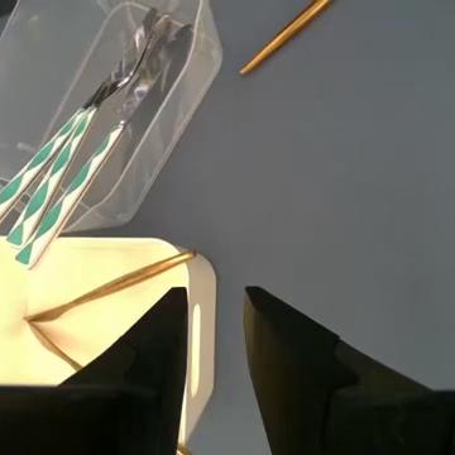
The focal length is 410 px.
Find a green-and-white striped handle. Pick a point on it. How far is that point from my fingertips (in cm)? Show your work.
Where the fingertips would meet: pixel (213, 303), depth ≈ 11.0 cm
Green-and-white striped handle: pixel (58, 215), depth ≈ 26.7 cm
Ahead = object depth - fingertip depth = 26.7 - 11.0 = 15.7 cm
Right of the fingertips ≈ -8.6 cm
Down from the fingertips ≈ -3.0 cm
Total distance = √(ahead² + right² + down²) = √(15.7² + (-8.6)² + (-3.0)²) = 18.2 cm
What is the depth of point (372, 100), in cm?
27.9
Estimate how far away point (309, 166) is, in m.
0.29
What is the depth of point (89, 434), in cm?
3.6
